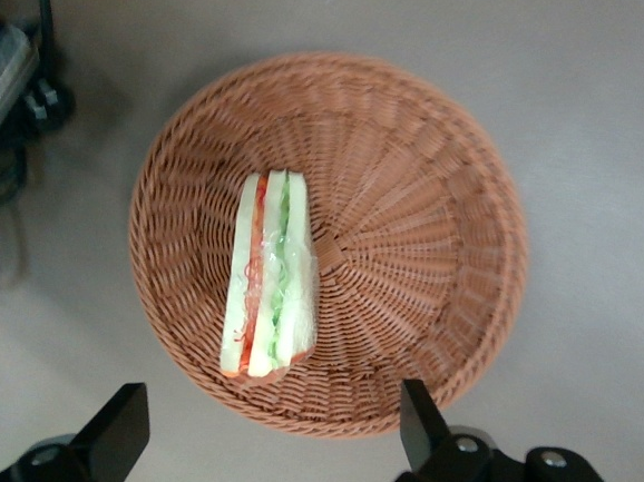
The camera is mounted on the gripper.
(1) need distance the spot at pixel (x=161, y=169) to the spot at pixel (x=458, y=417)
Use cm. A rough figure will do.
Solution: 33 cm
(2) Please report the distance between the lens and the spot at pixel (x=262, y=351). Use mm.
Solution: 262 mm
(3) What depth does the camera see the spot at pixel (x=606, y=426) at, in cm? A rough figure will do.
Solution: 36 cm
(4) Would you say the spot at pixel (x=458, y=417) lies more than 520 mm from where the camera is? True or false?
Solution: false
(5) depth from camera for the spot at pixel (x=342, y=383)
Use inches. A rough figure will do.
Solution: 15 in
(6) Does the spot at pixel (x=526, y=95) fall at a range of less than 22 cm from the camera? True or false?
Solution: false
